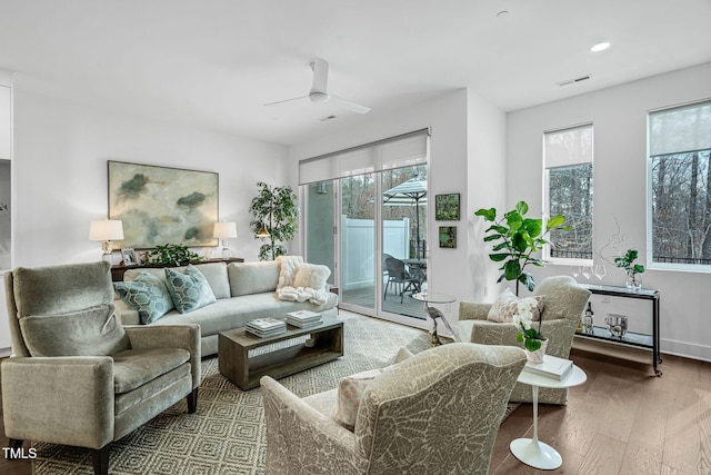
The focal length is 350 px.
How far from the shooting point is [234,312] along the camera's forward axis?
3607 millimetres

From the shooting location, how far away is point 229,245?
575 cm

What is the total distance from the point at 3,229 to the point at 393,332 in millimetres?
4342

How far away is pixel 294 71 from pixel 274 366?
9.36 ft

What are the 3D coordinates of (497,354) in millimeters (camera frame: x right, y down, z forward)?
(450, 370, 1099)

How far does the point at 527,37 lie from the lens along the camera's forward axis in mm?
2896

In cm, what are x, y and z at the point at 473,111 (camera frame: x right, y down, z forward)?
(139, -147, 405)

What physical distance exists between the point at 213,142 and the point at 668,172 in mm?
5941

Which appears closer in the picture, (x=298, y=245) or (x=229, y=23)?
(x=229, y=23)

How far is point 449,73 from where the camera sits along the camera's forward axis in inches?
142

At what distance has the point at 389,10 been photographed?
100 inches

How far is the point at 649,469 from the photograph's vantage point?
1.89m

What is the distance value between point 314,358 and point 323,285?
51.5 inches

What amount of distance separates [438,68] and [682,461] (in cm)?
348

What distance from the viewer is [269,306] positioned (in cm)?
388

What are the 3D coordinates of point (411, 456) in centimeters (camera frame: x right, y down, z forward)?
(16, 64, 101)

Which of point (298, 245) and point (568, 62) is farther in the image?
point (298, 245)

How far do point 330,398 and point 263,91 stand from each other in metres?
3.52

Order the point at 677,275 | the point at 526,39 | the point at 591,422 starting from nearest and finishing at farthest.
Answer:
the point at 591,422 < the point at 526,39 < the point at 677,275

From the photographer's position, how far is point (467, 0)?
2428mm

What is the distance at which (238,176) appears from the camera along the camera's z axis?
585 centimetres

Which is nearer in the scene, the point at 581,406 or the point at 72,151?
the point at 581,406

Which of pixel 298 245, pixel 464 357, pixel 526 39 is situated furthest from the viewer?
pixel 298 245
